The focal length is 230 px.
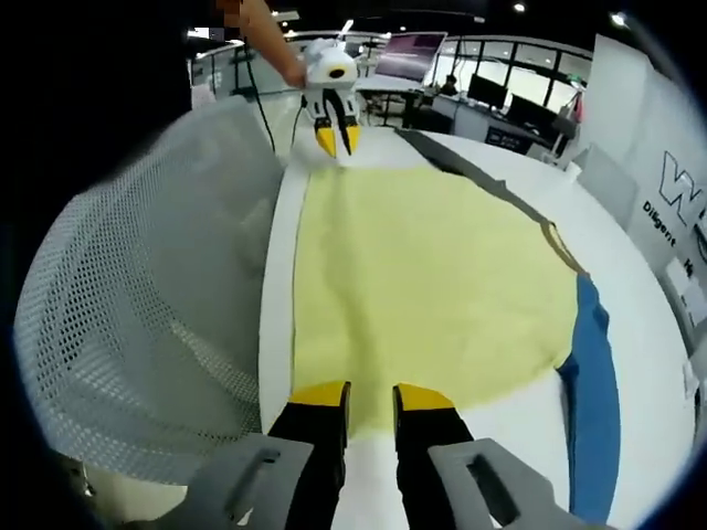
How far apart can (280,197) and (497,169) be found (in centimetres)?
50.5

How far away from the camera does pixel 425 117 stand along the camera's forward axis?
219.4 cm

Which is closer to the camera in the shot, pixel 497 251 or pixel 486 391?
pixel 486 391

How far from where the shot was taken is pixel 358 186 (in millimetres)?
316

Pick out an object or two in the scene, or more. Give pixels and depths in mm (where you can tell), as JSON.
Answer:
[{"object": "blue sleeve", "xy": [592, 387]}, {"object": "garment", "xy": [430, 276], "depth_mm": 220}]

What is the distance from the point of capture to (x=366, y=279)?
0.21 metres

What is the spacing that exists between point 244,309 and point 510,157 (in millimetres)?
838

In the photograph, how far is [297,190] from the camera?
30.8cm

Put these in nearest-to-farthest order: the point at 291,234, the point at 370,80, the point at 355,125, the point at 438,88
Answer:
1. the point at 291,234
2. the point at 355,125
3. the point at 370,80
4. the point at 438,88

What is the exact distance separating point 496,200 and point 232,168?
40.7 cm

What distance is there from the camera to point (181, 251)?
0.15 metres

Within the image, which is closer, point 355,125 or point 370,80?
point 355,125

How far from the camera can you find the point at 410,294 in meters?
0.20

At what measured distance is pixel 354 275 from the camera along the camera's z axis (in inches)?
8.38

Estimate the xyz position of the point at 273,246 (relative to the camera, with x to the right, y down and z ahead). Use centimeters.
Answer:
(-9.9, -3.1, 23.4)

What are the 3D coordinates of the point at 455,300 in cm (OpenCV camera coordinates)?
(8.2, 2.3, 20.4)

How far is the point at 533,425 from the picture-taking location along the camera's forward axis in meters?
0.13
